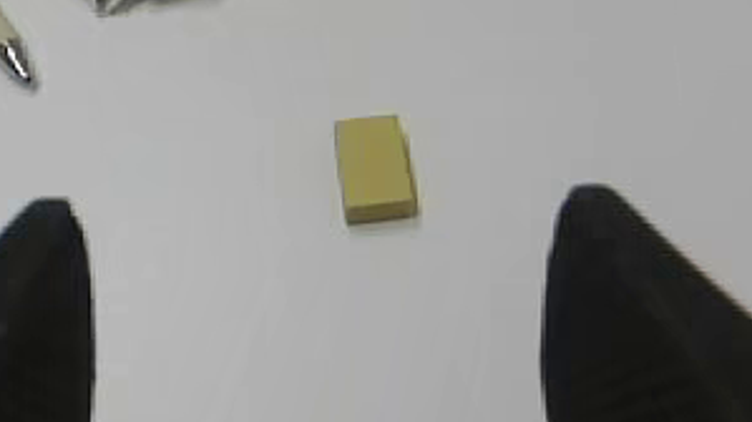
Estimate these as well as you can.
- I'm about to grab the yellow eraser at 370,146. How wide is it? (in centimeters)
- 2.1 centimeters
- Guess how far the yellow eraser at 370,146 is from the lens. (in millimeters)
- 381 millimeters
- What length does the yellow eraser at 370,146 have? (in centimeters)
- 3.2 centimeters
